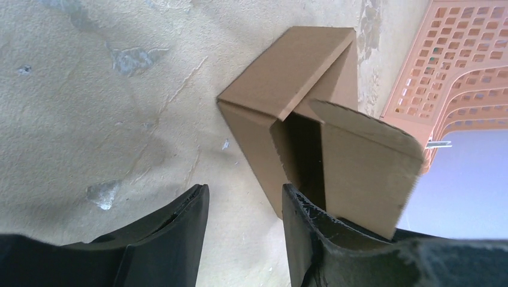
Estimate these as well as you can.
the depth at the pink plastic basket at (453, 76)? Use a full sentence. The camera is separated from the pink plastic basket at (453, 76) by 44.3 centimetres.
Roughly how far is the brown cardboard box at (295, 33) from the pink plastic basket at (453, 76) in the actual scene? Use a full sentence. distance from the brown cardboard box at (295, 33) to the pink plastic basket at (453, 76) is roughly 40.0 centimetres
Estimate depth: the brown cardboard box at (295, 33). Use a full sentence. Looking through the camera, the brown cardboard box at (295, 33) is about 19.5 centimetres away.
